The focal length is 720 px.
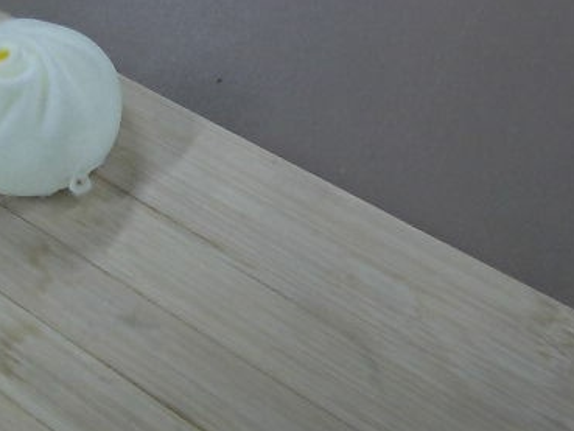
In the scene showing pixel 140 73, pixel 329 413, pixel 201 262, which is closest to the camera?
pixel 329 413

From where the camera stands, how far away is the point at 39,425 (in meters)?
0.202

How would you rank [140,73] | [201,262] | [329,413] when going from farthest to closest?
[140,73]
[201,262]
[329,413]

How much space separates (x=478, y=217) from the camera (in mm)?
235

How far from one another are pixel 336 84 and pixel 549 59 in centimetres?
7.9

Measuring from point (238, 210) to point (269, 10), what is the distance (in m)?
0.100

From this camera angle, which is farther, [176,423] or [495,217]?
[495,217]

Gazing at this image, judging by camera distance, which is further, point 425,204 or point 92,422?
point 425,204

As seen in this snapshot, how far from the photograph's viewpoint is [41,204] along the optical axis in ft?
0.777

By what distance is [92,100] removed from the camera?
224mm

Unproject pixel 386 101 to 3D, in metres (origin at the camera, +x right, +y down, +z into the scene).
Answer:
(0.036, -0.041, 0.262)

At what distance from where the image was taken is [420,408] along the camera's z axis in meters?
0.194

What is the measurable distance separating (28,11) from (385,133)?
15.5cm

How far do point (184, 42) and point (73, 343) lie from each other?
12.8 cm

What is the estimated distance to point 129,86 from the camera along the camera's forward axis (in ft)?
0.847

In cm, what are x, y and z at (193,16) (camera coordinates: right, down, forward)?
(-3.7, -7.9, 29.1)

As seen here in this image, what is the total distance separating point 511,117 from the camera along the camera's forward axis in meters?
0.253

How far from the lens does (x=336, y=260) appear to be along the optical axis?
0.218m

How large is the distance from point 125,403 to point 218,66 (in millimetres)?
133

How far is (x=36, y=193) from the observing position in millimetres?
230

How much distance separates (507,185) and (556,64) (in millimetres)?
57

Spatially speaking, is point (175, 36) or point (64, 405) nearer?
point (64, 405)

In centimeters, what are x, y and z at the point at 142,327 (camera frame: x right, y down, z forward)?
(-4.2, 3.3, 21.3)
